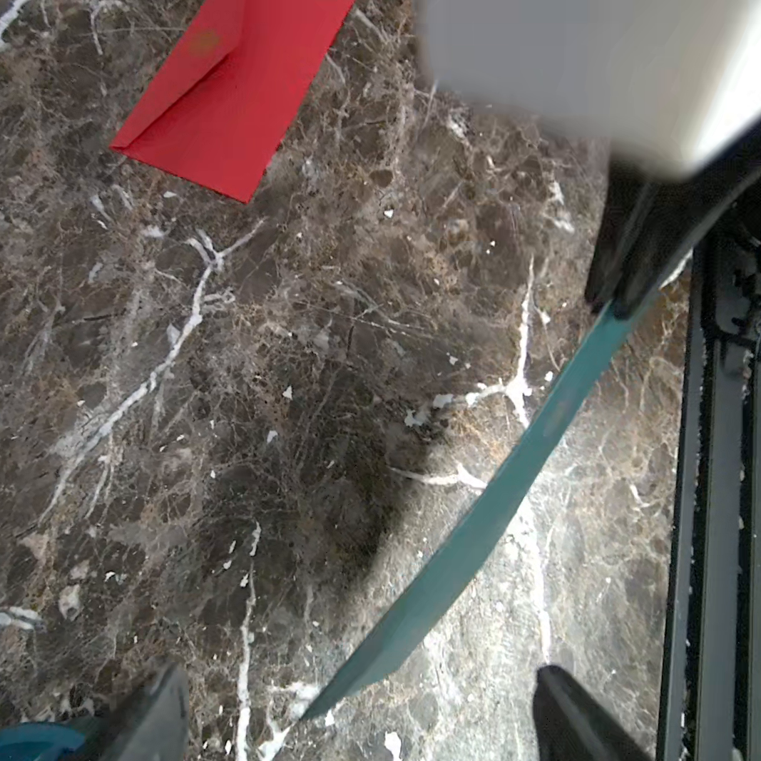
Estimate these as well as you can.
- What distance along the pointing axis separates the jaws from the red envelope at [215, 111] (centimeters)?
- Approximately 36.2 cm.
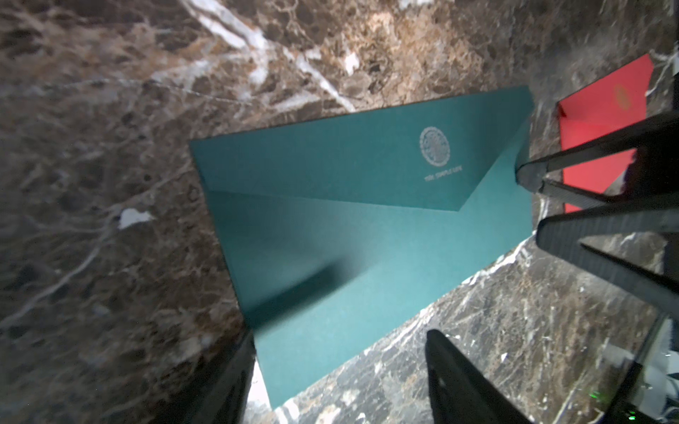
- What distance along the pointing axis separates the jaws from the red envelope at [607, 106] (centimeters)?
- Approximately 19.2 cm.
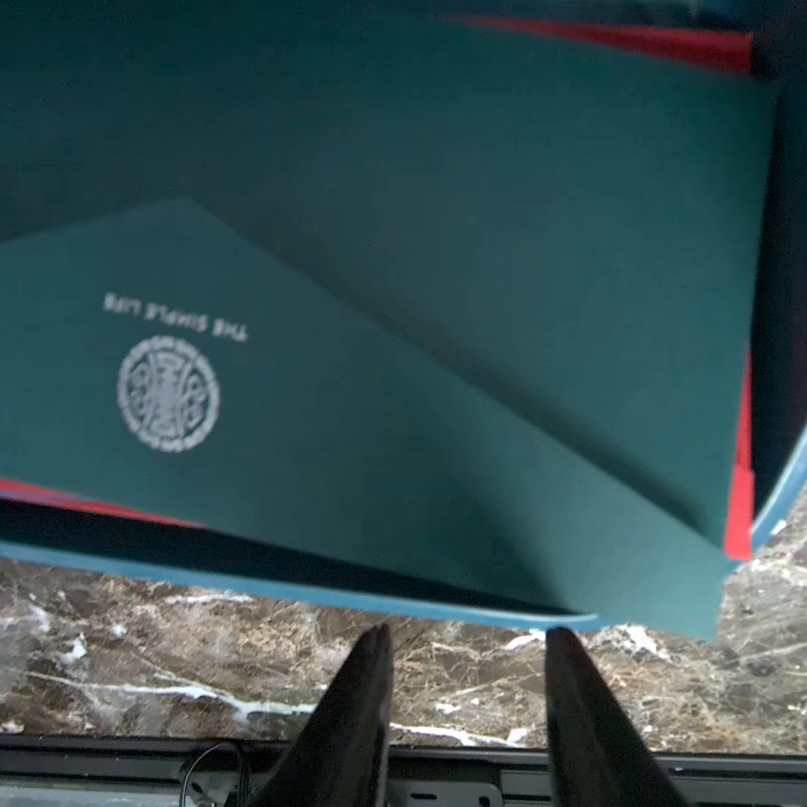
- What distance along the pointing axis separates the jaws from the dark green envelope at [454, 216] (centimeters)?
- Approximately 3.0 cm.
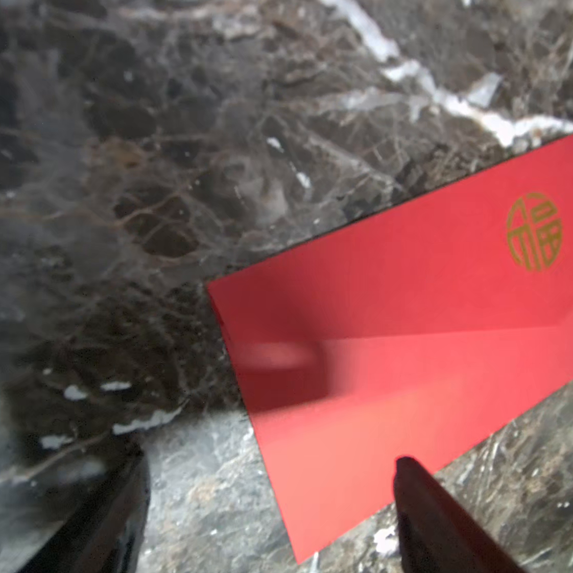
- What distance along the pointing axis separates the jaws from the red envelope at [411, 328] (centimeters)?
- Approximately 3.7 cm.
